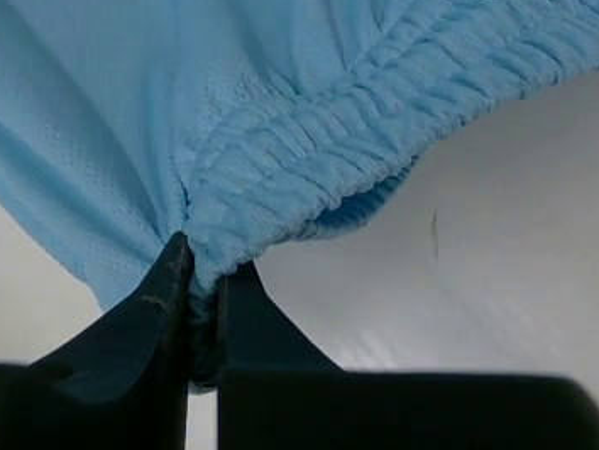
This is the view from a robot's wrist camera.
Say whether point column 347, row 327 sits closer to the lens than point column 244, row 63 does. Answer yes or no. No
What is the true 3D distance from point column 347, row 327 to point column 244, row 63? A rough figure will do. 11 cm
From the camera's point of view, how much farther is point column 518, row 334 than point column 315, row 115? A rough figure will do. 8 cm
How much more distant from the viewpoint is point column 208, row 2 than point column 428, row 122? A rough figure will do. 5 cm
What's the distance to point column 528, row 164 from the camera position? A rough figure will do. 22 cm
